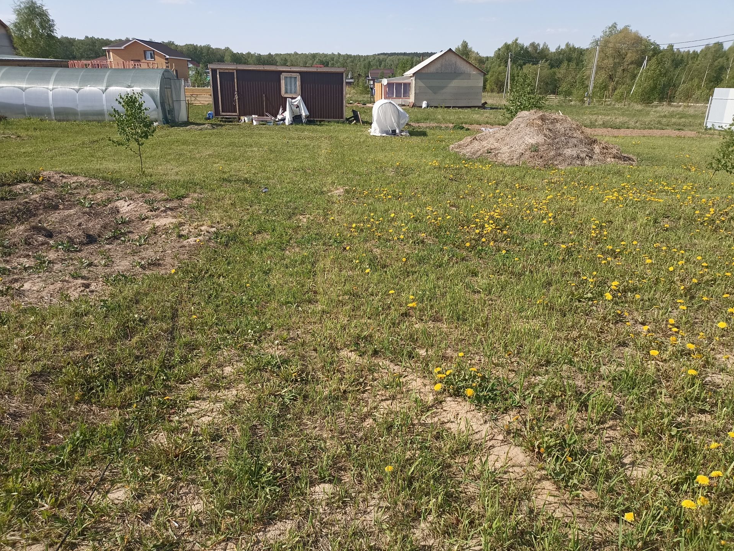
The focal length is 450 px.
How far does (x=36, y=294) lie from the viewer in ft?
17.9

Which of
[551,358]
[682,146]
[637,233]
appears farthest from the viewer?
[682,146]

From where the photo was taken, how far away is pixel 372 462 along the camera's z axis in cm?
317

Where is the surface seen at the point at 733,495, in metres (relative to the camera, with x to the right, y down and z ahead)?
(2.27, 1.36, 2.79)

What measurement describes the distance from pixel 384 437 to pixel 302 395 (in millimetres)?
864

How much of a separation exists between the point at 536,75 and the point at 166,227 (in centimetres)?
7423

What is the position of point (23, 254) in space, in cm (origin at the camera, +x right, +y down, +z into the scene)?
(-498, -31, 655)

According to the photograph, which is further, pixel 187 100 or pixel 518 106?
pixel 187 100

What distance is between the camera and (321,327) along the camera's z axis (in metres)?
4.95

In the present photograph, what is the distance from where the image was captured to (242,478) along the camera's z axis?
2.98 metres

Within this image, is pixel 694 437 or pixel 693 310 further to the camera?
pixel 693 310

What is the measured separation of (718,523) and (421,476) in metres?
1.72

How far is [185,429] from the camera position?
350cm

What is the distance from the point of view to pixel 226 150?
1716cm

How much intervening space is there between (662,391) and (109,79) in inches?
1089

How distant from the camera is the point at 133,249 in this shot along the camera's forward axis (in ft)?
23.2

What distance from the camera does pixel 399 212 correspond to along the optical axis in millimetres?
9014

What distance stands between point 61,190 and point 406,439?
9.41 m

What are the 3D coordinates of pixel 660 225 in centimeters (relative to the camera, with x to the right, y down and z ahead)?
(528, -91, 812)

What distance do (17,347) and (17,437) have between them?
136 centimetres

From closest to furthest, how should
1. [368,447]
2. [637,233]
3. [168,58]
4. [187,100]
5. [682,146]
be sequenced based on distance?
1. [368,447]
2. [637,233]
3. [682,146]
4. [187,100]
5. [168,58]

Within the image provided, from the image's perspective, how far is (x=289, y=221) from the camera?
861 centimetres

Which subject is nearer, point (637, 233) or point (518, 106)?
point (637, 233)
